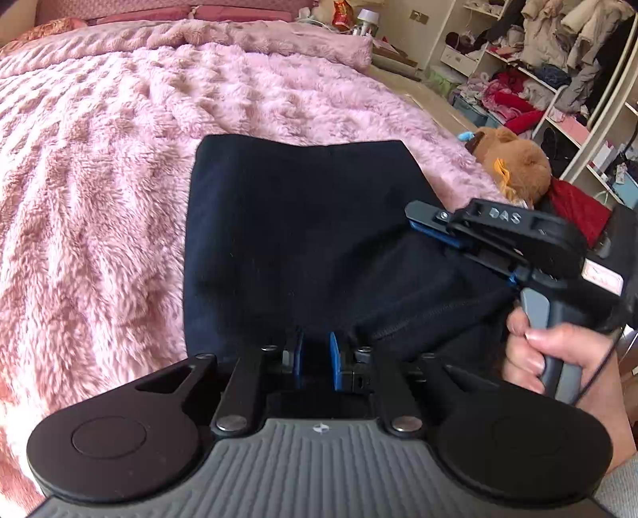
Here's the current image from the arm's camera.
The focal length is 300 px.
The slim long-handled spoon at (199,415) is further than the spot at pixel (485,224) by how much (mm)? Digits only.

slim long-handled spoon not visible

So how far away from us is the pink fluffy blanket at (100,167) in this picture (mm)? Digits only.

248

How far does the brown teddy bear at (514,167) lie from the point of view of this shot (mm)? Digits only.

449

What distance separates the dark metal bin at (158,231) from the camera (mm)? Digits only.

not in the image

